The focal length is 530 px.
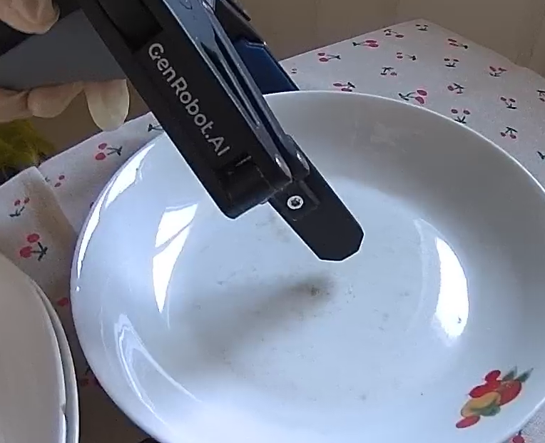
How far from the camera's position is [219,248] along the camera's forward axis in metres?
0.22

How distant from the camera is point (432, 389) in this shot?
0.539ft

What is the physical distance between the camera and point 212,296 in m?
0.20

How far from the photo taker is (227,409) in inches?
6.25

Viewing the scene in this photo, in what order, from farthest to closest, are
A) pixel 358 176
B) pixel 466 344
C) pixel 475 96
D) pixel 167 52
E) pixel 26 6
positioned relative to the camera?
pixel 475 96
pixel 358 176
pixel 466 344
pixel 26 6
pixel 167 52

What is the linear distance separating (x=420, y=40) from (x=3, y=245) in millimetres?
290

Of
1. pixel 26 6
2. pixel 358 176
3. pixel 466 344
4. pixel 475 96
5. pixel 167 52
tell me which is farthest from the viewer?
pixel 475 96

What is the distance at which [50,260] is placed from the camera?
0.22 m

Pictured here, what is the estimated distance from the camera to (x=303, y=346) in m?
0.18

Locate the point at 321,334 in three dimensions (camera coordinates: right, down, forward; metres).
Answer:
(0.017, 0.040, 0.186)

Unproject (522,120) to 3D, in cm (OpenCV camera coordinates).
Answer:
(14.1, -6.3, 28.1)

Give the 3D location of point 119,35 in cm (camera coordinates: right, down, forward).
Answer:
(-3.9, -4.8, 12.5)

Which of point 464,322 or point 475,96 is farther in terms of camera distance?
point 475,96

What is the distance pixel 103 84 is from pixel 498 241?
16.2cm

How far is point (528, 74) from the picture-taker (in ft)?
1.04

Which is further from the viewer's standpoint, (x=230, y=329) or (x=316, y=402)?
(x=230, y=329)

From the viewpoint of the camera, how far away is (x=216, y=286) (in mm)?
203

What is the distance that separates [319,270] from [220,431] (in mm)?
82

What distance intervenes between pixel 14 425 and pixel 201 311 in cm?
8.0

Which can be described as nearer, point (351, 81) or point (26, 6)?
point (26, 6)

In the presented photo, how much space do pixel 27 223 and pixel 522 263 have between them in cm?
21.6

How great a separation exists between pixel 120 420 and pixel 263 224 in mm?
100

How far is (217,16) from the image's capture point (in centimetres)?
21.3
